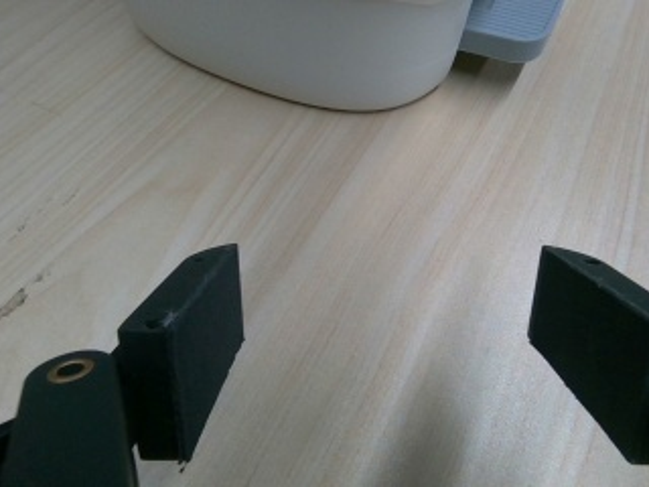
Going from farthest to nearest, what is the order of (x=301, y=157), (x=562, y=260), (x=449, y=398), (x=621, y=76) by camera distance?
(x=621, y=76)
(x=301, y=157)
(x=449, y=398)
(x=562, y=260)

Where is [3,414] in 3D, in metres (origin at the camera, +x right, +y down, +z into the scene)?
(-0.096, 0.051, 0.136)

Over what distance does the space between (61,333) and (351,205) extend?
109 millimetres

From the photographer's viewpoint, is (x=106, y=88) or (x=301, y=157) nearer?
(x=301, y=157)

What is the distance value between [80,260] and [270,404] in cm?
8.8

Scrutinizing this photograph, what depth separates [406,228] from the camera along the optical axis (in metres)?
0.16

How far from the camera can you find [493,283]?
151 mm

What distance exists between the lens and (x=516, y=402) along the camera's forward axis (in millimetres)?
131

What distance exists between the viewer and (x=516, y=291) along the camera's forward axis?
14.9cm

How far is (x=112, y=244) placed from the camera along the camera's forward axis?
16.5 centimetres

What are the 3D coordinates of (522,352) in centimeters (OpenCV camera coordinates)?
(6.4, 3.5, 13.9)

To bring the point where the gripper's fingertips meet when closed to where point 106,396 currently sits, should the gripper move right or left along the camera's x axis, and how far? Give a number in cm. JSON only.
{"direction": "left", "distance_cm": 4.6}

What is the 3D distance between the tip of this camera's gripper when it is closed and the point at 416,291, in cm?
4.3

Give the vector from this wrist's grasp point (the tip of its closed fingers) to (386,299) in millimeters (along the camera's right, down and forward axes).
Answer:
(5, 13, 38)

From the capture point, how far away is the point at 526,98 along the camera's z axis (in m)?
0.20

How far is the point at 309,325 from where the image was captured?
14.6 cm

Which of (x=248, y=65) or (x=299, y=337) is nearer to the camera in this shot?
(x=299, y=337)

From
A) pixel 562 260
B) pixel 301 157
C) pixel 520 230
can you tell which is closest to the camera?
pixel 562 260

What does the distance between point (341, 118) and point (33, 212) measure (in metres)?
0.13

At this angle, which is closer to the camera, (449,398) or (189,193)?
(449,398)

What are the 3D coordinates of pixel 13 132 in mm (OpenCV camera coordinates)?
(-135, -48, 196)

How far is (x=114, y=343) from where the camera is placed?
146 millimetres

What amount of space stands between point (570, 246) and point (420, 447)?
0.09m

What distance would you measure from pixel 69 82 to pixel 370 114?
0.468 feet

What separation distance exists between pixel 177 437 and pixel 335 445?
6.8 centimetres

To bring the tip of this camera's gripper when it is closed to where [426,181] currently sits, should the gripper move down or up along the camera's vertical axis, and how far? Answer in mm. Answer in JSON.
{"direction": "up", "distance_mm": 31}

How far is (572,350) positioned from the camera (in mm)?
84
